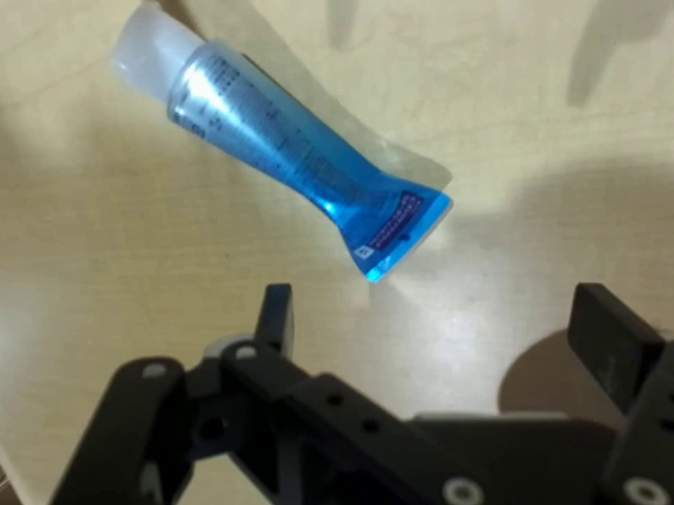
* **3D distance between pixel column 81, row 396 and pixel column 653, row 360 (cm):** 35.0
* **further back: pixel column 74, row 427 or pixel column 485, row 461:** pixel column 74, row 427
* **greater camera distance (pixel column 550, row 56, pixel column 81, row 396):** pixel column 81, row 396
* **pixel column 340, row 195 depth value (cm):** 22.4
